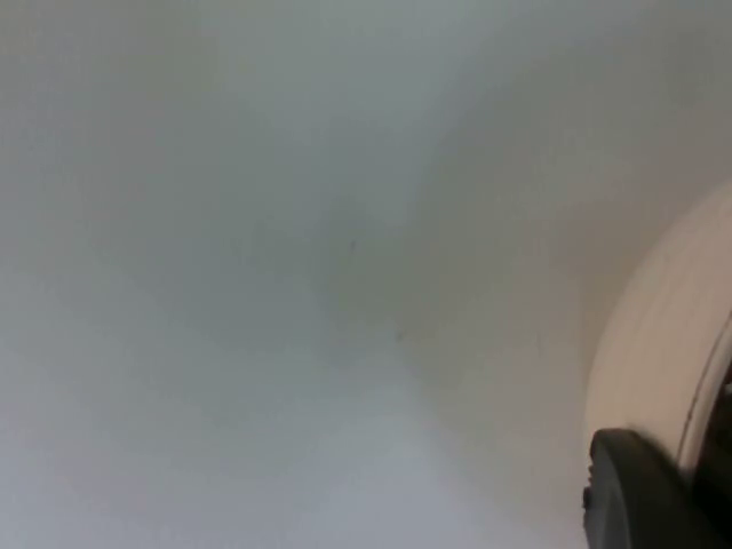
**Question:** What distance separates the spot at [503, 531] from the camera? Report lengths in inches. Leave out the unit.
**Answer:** 7.4

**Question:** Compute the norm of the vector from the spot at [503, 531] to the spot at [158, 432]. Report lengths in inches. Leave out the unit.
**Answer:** 3.7

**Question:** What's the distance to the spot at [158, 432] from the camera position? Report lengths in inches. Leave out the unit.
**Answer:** 6.6

